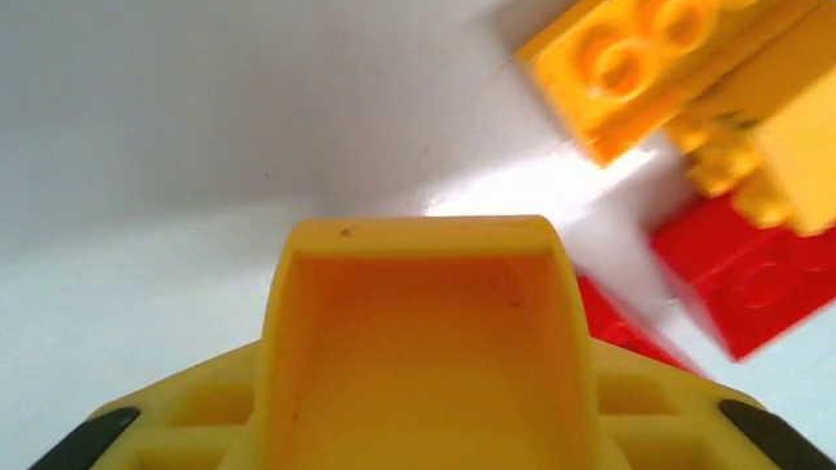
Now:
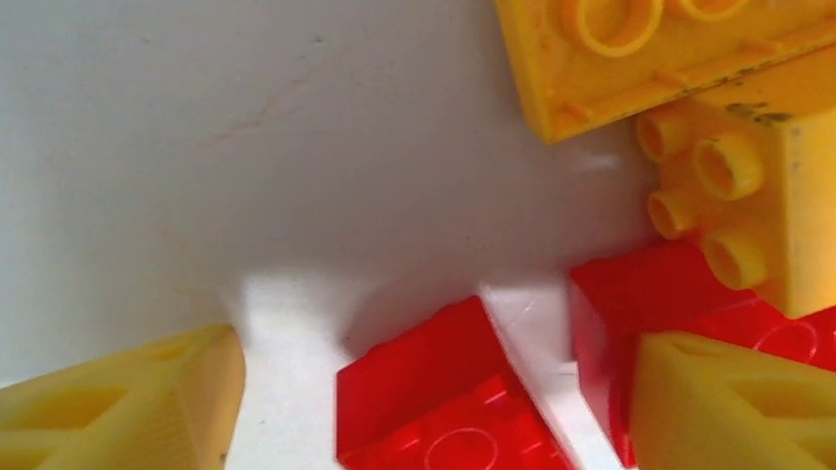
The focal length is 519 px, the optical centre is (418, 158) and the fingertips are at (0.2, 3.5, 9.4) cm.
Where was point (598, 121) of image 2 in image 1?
[633, 145]
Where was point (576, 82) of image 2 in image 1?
[611, 124]
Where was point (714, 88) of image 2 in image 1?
[706, 95]
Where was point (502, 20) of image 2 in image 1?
[547, 100]
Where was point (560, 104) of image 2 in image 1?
[604, 143]
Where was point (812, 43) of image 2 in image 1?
[768, 39]
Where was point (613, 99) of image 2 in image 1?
[639, 125]
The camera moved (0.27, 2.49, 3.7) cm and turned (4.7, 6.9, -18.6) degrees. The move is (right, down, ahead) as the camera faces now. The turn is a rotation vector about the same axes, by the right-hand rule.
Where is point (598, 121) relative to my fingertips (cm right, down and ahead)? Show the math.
Match in image 1: (633, 145)
Lens distortion: small
Without the rotation = (633, 145) rotated by (-4.7, -6.9, 18.6) degrees = (552, 244)
Parallax in y = 244 - 121 = 123 px
Pixels from centre = 244 - 158 = 86 px
Depth = (focal length × move down - pixels from centre × move ahead) / parallax = (519 × 2.49 - 86 × 3.7) / 123 = (1292.31 - 318.2) / 123 = 974.11 / 123 = 7.9 cm
Right of the camera = (x - centre x) × depth / focal length = (598 - 418) × 7.9 / 519 = 2.7 cm
Down from the camera = (y - centre y) × depth / focal length = (121 - 158) × 7.9 / 519 = -0.6 cm
From the fingertips = (right, down, depth) - fingertips = (2.7, -0.6, 7.9) - (0.2, 3.5, 9.4) = (2.5, -4.1, -1.5) cm
Between the fingers? no
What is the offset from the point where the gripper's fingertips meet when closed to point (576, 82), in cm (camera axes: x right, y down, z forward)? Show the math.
Match in image 1: (611, 124)
Lens distortion: small
Without the rotation = (611, 124) rotated by (-4.7, -6.9, 18.6) degrees = (538, 218)
Parallax in y = 218 - 82 = 136 px
Pixels from centre = 218 - 158 = 60 px
Depth = (focal length × move down - pixels from centre × move ahead) / parallax = (519 × 2.49 - 60 × 3.7) / 136 = (1292.31 - 222) / 136 = 1070.31 / 136 = 7.9 cm
Right of the camera = (x - centre x) × depth / focal length = (576 - 418) × 7.9 / 519 = 2.4 cm
Down from the camera = (y - centre y) × depth / focal length = (82 - 158) × 7.9 / 519 = -1.2 cm
From the fingertips = (right, down, depth) - fingertips = (2.4, -1.2, 7.9) - (0.2, 3.5, 9.4) = (2.2, -4.7, -1.5) cm
Between the fingers? no
